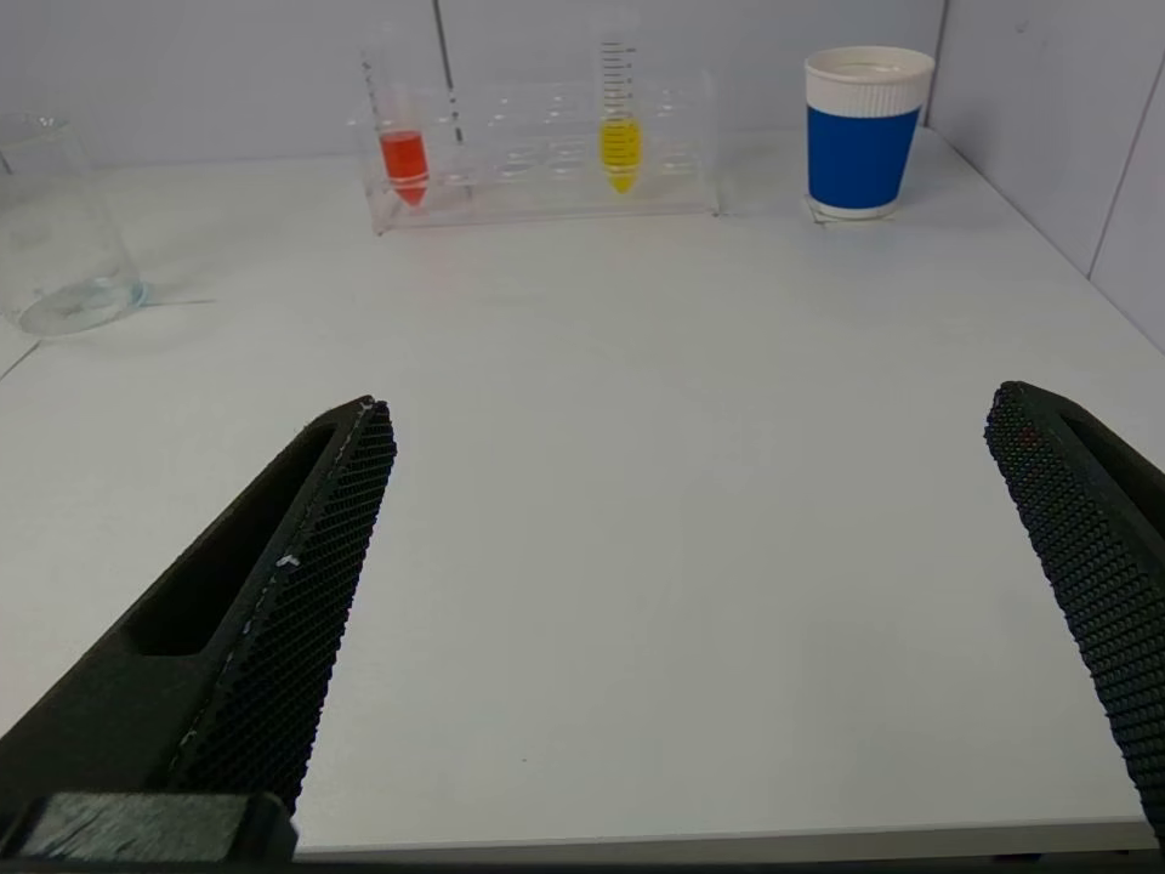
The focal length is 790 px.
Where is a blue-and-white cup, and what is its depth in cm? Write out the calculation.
Location: (869, 80)
Edge pixels: (807, 132), (913, 132)
Span in the image = 913 - 807 = 106 px
Real span: about 6.3 cm
Distance from the camera = focal length * real span / span in the image = 790 * 6.3 / 106 = 47.0 cm
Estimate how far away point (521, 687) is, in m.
0.254
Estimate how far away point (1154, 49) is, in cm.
38.3
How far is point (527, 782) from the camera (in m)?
0.228
